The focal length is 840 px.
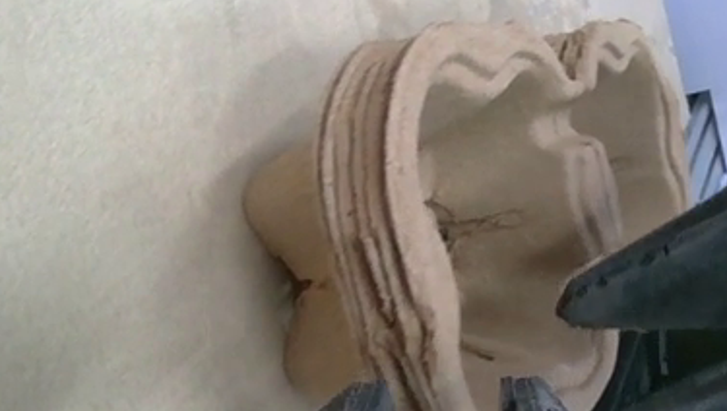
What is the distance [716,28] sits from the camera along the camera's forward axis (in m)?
0.623

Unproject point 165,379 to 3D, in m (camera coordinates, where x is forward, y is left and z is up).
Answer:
(0.187, 0.042, -0.038)

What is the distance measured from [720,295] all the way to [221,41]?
13.6 cm

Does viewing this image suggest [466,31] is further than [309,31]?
No

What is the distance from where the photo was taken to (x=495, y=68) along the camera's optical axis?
0.201m

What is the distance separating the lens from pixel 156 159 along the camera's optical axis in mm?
195

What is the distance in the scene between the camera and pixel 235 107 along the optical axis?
0.714 ft

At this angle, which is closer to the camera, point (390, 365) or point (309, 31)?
point (390, 365)

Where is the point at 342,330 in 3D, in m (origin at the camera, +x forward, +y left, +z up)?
(0.210, 0.005, -0.031)

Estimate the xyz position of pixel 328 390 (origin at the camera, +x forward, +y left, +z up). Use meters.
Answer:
(0.219, 0.009, -0.048)

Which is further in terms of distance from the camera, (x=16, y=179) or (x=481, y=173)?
(x=481, y=173)

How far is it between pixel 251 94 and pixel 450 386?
0.317 ft

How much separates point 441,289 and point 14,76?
0.091 m

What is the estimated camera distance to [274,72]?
9.13 inches

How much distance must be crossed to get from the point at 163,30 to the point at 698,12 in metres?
0.530

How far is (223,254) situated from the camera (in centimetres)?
20.7

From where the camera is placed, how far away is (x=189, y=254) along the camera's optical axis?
0.651 ft

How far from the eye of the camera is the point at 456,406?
170 mm

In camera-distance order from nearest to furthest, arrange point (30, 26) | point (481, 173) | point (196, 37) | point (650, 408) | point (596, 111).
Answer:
point (650, 408) < point (30, 26) < point (196, 37) < point (481, 173) < point (596, 111)

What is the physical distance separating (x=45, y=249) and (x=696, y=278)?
133mm

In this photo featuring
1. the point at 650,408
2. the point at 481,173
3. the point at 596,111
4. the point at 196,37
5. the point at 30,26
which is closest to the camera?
the point at 650,408

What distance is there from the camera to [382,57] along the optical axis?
180 mm

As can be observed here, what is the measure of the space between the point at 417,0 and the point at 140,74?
0.439 ft
